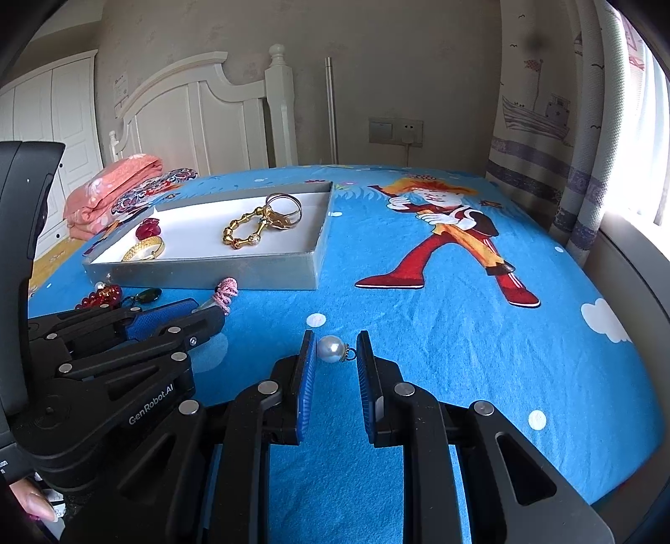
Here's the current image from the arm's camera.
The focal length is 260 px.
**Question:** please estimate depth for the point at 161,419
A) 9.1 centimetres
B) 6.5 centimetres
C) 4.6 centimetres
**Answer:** B

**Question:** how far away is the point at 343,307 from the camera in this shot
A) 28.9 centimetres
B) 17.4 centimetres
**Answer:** B

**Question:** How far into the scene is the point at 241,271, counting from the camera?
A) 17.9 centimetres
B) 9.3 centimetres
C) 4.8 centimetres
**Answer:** A

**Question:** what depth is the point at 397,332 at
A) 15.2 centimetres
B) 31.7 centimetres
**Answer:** A

